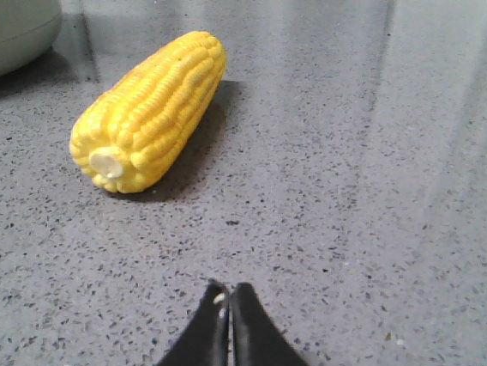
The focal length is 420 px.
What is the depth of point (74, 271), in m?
0.180
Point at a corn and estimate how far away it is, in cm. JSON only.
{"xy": [129, 137], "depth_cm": 19.3}
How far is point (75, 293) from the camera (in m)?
0.170
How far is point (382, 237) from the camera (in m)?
0.194
